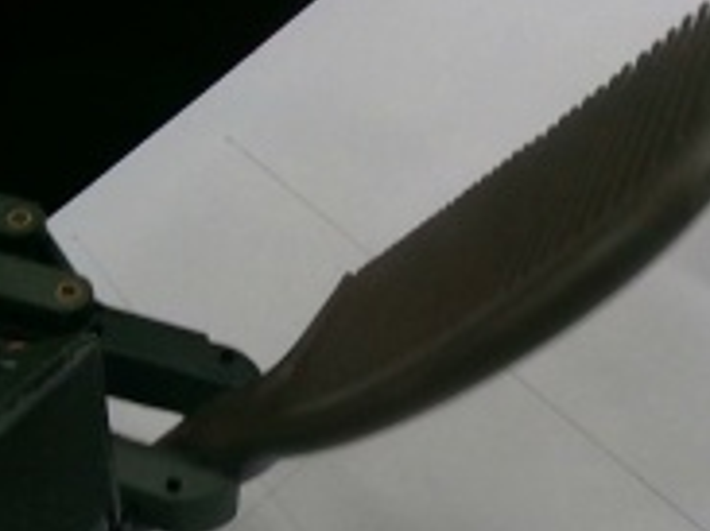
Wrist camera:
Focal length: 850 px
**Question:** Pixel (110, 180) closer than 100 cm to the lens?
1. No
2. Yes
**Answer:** 2

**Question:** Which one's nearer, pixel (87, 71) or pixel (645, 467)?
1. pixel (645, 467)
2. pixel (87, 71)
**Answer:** 1

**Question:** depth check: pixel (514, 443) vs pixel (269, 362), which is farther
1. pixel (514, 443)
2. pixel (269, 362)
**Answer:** 2

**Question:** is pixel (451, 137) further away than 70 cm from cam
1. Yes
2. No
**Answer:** 2

